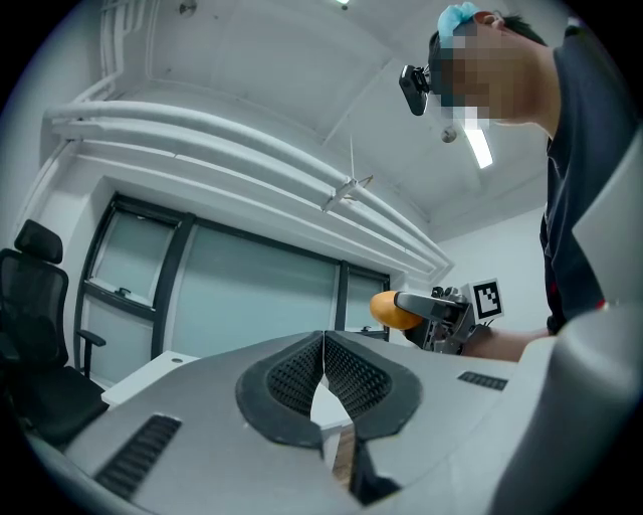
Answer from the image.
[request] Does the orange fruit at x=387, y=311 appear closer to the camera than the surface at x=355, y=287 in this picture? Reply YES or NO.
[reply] YES
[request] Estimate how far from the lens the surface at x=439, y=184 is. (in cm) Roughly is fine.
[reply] About 212 cm
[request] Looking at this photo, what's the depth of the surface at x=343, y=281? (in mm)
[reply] About 1801 mm
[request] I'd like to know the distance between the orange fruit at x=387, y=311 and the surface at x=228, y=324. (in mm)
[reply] About 1410 mm
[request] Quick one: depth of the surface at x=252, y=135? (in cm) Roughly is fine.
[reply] About 69 cm
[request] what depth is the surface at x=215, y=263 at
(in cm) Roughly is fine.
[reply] About 120 cm
